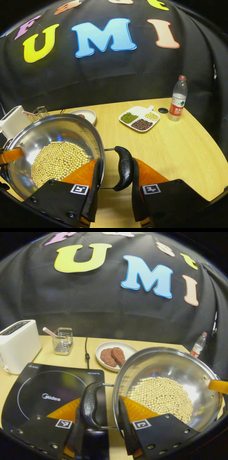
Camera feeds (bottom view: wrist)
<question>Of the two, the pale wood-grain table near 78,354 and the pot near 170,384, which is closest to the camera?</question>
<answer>The pot sits closer.</answer>
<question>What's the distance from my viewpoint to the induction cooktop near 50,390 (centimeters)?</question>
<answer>I'd say 21.1cm.</answer>
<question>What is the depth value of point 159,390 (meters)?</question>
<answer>0.207m, roughly.</answer>
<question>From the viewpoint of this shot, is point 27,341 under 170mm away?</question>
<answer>No.</answer>
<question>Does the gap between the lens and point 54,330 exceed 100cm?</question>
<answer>No.</answer>
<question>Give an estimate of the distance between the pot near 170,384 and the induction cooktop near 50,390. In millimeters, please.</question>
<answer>They're about 330mm apart.</answer>
